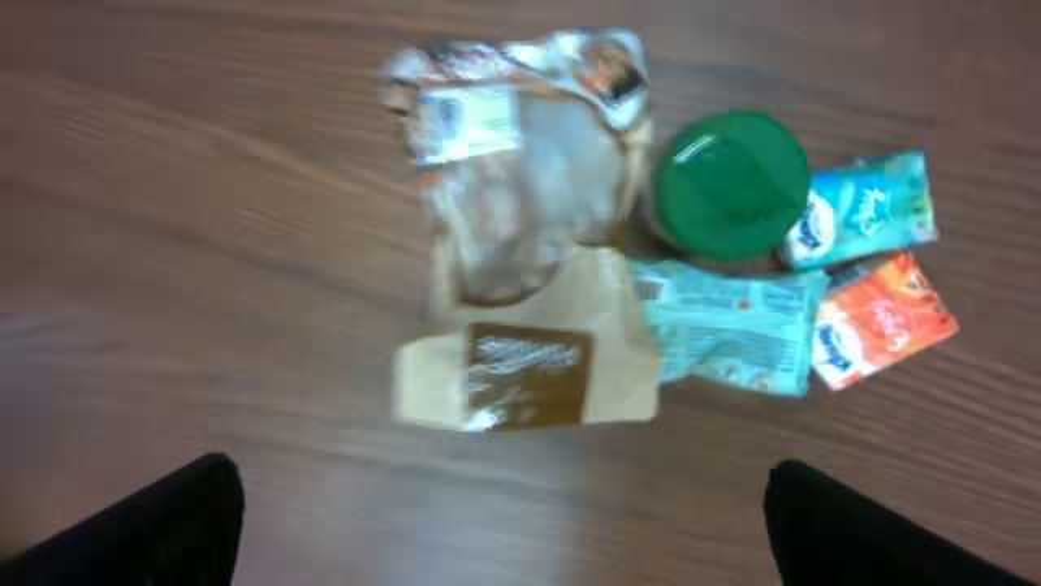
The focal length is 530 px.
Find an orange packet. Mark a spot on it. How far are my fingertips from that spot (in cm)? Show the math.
Where the fingertips would meet: pixel (514, 484), depth: about 9.5 cm
Orange packet: pixel (884, 318), depth: about 28.4 cm
Forward = object depth - fingertip depth = 28.4 - 9.5 = 18.9 cm
Right of the fingertips: about 20.0 cm
Down from the fingertips: about -2.0 cm
Distance = sqrt(forward^2 + right^2 + down^2) = sqrt(18.9^2 + 20.0^2 + (-2.0)^2) = 27.6 cm
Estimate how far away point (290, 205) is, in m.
0.34
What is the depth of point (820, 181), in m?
0.28
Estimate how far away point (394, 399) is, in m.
0.35
